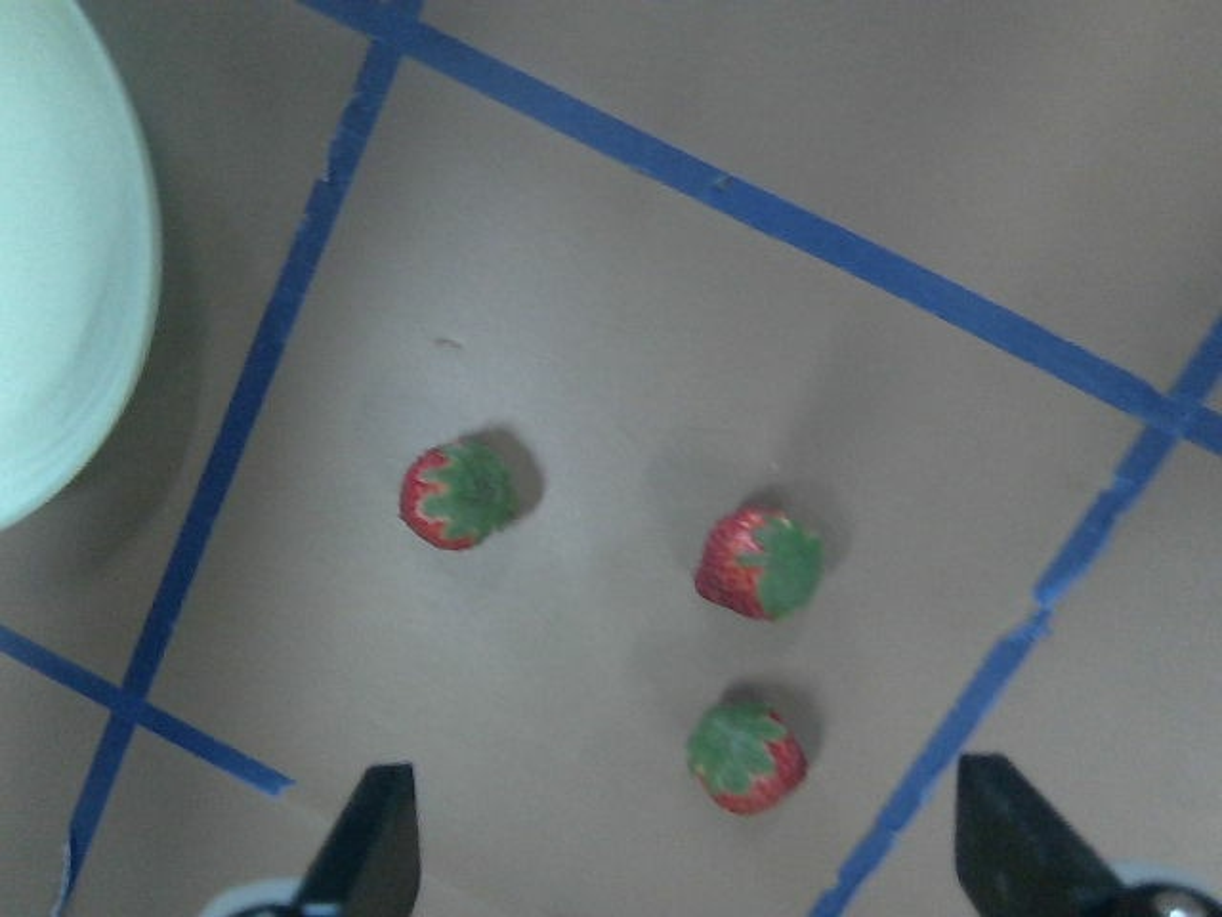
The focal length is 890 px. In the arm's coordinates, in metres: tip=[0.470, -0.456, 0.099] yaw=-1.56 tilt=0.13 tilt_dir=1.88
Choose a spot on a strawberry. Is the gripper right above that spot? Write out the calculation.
Strawberry: at (760, 564)
Where the gripper would land: (701, 602)
Offset right in the image ≈ 0.016 m
Offset up in the image ≈ 0.020 m
Image right, in the arm's axes = (cos(yaw), sin(yaw)) = (cos(-1.56), sin(-1.56)) = (0.011, -1.000)
Image up, in the arm's axes = (-sin(yaw), cos(yaw)) = (1.000, 0.011)
Move = offset right · image right + offset up · image up = 0.016 · (0.011, -1.000) + 0.020 · (1.000, 0.011) = (0.020, -0.016) m
New position = tip + move = (0.470, -0.456) + (0.020, -0.016) = (0.490, -0.472) m
Distance to move = √(0.020² + (-0.016)²) = 0.026 m
Lined up (within 0.02 m)? 0.026 ≥ 0.02, so no
